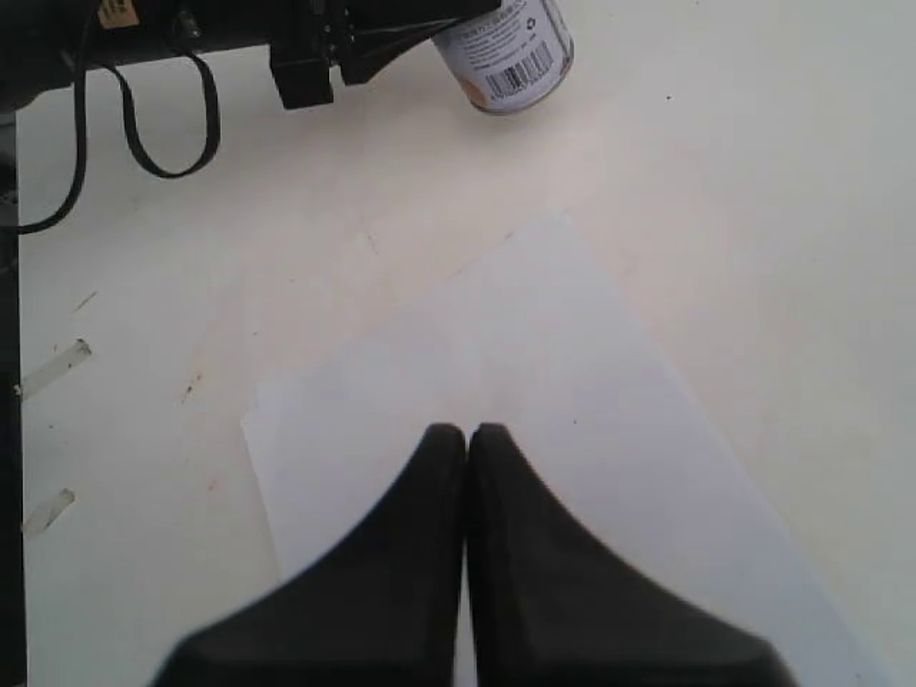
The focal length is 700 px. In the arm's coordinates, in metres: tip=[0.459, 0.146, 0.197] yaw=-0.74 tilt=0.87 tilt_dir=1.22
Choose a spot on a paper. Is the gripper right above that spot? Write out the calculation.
Paper: at (573, 359)
Where the gripper would land: (658, 589)
Offset right in the image ≈ -0.032 m
Offset up in the image ≈ 0.110 m
Image right, in the arm's axes = (cos(yaw), sin(yaw)) = (cos(-0.74), sin(-0.74)) = (0.738, -0.674)
Image up, in the arm's axes = (-sin(yaw), cos(yaw)) = (0.674, 0.738)
Move = offset right × image right + offset up × image up = -0.032 × (0.738, -0.674) + 0.110 × (0.674, 0.738) = (0.051, 0.103) m
Goal = tip + move = (0.459, 0.146) + (0.051, 0.103) = (0.510, 0.249) m
Length of the move = √(0.051² + 0.103²) = 0.115 m
Lined up (within 0.02 m)? 0.115 ≥ 0.02, so no
